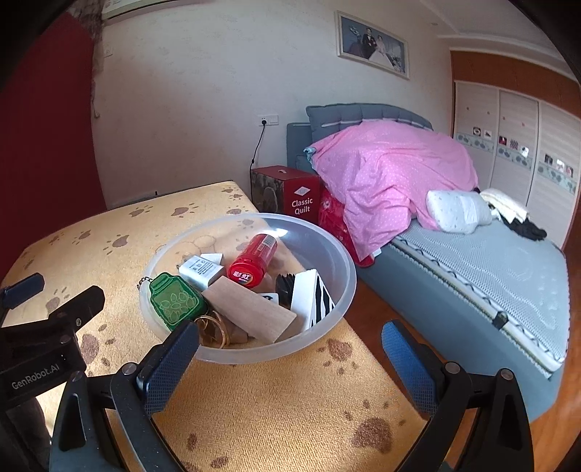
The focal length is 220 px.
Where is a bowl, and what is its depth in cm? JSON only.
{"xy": [305, 246], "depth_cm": 29.5}
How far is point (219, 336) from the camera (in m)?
0.168
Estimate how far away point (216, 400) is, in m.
0.138
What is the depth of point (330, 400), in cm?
14.1
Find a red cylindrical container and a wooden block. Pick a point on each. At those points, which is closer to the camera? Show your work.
Red cylindrical container: at (247, 271), depth ≈ 21.1 cm
Wooden block: at (265, 320), depth ≈ 16.5 cm
Compare the depths: 16.5 < 21.1
Closer to the camera: wooden block
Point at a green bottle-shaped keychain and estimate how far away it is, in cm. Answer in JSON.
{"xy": [176, 302], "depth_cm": 18.0}
